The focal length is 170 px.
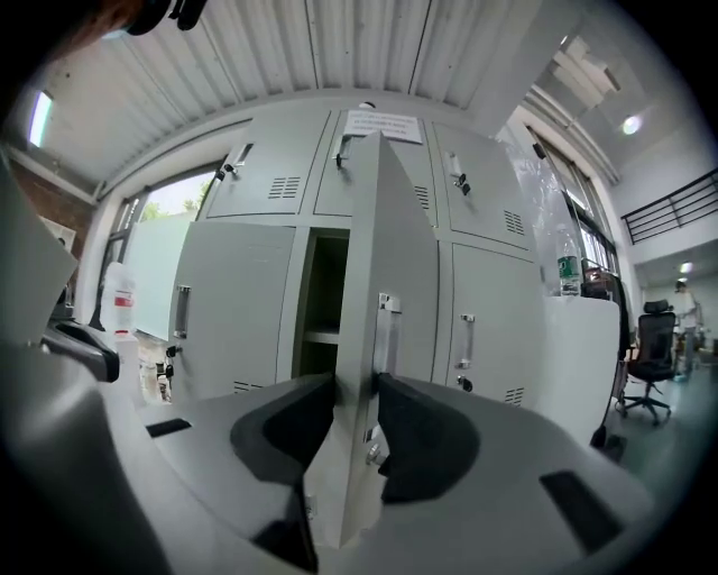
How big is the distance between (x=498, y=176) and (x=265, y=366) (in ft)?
2.494

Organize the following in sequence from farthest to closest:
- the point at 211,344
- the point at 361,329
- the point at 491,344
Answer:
1. the point at 491,344
2. the point at 211,344
3. the point at 361,329

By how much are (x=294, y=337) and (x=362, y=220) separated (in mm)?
251

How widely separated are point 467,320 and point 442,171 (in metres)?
0.364

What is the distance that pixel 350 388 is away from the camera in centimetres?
9.8

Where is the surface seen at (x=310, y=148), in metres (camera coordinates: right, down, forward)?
(-0.125, -0.361, 0.354)

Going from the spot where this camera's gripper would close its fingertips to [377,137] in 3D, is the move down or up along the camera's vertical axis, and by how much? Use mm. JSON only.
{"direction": "up", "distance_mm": 187}

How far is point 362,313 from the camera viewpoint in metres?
0.105

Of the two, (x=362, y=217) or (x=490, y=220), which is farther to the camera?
(x=490, y=220)

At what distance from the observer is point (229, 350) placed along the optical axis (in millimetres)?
266

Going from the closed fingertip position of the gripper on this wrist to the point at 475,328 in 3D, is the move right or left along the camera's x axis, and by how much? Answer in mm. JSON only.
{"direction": "right", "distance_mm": 240}

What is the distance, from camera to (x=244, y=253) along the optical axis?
0.967 ft

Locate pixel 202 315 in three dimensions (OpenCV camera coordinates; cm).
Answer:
(-30.7, 5.1, 26.2)

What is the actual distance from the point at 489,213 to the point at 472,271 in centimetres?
17.3

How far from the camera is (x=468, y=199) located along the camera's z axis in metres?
0.341

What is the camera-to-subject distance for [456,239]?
0.323 m

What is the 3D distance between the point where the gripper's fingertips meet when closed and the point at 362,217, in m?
0.104

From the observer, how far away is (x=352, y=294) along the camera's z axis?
0.108 m

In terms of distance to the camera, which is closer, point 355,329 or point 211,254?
point 355,329

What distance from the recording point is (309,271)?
32.4 cm

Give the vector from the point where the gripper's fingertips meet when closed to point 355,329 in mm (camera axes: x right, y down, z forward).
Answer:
(5, -28, -2)

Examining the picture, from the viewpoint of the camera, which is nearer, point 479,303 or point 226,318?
point 226,318

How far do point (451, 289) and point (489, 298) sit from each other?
98 millimetres

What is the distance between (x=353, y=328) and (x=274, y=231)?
0.987 ft

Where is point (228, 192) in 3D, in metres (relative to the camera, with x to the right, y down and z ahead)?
(-0.330, -0.245, 0.332)

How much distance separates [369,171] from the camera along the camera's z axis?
11.7cm

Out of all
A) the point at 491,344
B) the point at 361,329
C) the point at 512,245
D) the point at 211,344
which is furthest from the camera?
the point at 512,245
